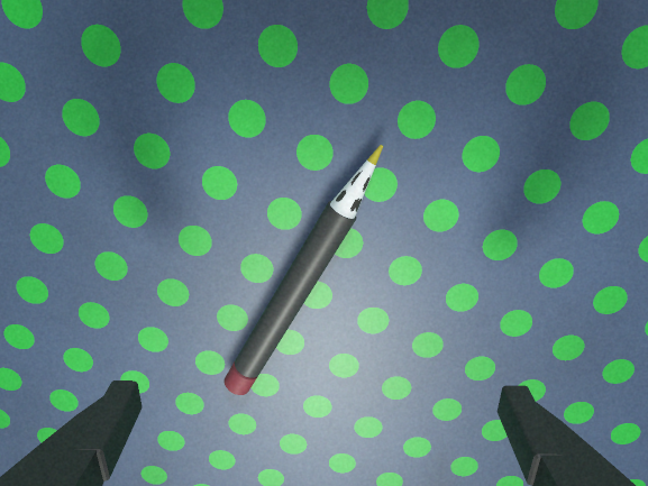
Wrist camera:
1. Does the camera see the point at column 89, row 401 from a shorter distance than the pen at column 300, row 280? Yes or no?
No
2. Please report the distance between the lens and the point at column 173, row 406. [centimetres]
17.5
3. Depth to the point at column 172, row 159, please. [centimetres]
13.8
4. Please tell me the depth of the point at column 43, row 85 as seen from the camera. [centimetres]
13.1
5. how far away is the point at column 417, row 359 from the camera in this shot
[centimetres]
16.3
